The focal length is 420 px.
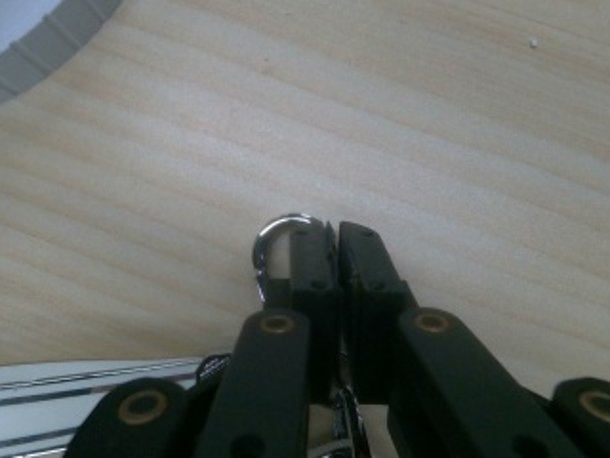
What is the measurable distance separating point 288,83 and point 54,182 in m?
0.068

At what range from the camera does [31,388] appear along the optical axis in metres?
0.094

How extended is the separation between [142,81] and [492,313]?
0.369 feet

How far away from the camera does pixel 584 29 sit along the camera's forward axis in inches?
4.50

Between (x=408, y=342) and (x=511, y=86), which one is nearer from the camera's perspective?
(x=408, y=342)

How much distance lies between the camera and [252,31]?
0.367ft

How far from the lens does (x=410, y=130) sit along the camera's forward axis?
112 millimetres

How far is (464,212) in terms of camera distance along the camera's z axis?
0.112m

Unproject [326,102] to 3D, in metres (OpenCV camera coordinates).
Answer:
(0.006, -0.034, 0.111)

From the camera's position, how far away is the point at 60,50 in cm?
10.7

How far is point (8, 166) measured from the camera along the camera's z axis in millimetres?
108

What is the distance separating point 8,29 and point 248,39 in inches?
2.29

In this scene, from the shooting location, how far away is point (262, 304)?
10.9 cm

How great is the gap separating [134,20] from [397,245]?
0.094 metres

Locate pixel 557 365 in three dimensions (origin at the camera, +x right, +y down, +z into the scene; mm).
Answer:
(67, 36, 111)

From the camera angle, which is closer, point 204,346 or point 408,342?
point 408,342

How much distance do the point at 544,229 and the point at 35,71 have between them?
141mm

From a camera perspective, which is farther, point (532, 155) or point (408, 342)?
point (532, 155)

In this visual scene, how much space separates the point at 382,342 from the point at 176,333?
2.34 inches

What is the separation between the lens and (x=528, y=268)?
0.367 feet

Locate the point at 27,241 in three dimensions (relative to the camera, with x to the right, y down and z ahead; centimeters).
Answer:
(-7.4, 0.3, 10.8)
